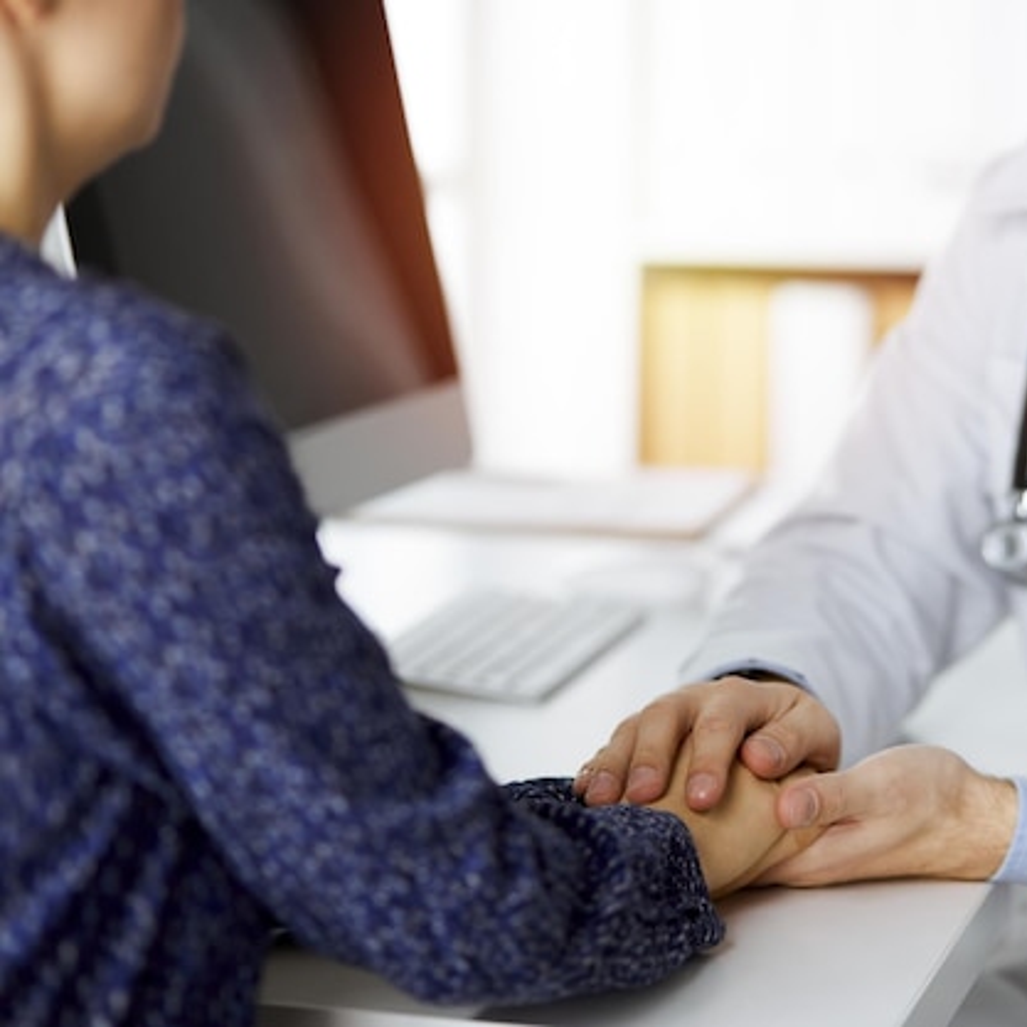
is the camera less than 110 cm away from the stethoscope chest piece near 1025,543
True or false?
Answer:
false
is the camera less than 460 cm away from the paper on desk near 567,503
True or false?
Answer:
true
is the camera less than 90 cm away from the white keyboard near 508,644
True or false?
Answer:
false
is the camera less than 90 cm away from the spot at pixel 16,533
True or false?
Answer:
false
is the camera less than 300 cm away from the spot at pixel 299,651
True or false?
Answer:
true
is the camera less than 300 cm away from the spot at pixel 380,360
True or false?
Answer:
true
